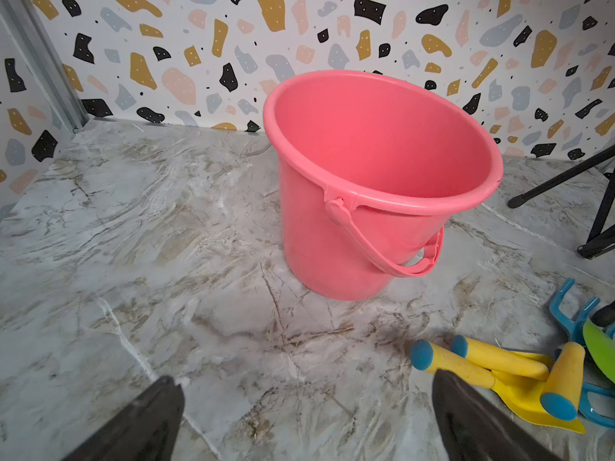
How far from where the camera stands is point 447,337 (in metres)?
0.306

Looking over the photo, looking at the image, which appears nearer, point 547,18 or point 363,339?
point 363,339

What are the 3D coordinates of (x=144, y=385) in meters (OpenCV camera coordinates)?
(-0.152, 0.136, 0.237)

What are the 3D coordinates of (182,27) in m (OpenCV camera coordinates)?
(-0.199, -0.300, 0.422)

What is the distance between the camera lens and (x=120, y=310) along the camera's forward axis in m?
0.275

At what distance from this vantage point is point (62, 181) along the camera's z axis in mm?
379

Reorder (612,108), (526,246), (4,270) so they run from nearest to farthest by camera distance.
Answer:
1. (4,270)
2. (526,246)
3. (612,108)

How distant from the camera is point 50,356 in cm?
24.0

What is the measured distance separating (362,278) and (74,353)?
0.289 m

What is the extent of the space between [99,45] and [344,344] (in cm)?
56.6

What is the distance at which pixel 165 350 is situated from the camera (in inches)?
10.11

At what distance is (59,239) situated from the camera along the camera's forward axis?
0.319 meters

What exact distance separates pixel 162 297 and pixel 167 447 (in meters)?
0.240

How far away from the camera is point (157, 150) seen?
1.473ft

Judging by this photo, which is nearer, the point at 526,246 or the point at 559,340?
the point at 559,340

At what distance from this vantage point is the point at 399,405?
0.254 m

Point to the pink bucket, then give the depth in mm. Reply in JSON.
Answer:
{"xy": [323, 239], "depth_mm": 229}

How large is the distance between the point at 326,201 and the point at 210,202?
0.874 ft
